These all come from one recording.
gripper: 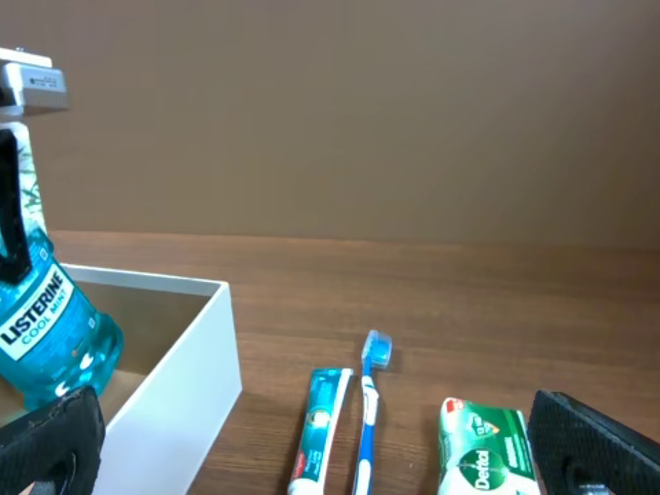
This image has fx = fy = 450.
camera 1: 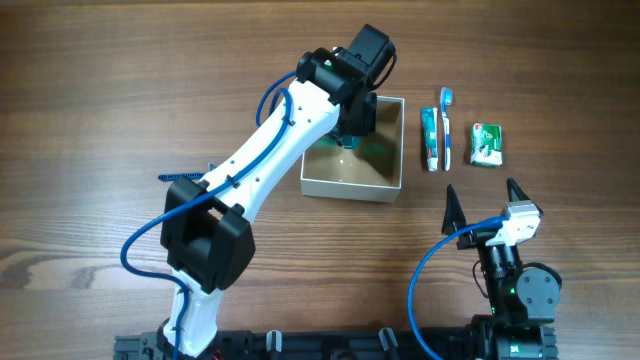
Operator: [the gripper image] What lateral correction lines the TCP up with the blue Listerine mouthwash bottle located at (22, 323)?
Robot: 16.9cm to the left
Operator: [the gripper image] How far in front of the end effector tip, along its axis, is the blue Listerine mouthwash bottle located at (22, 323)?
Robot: 13.2cm
